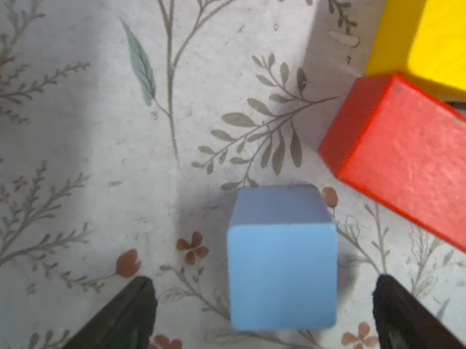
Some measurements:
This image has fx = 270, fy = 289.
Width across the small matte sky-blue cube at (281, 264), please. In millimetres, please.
30
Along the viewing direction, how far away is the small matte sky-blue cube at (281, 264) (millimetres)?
76
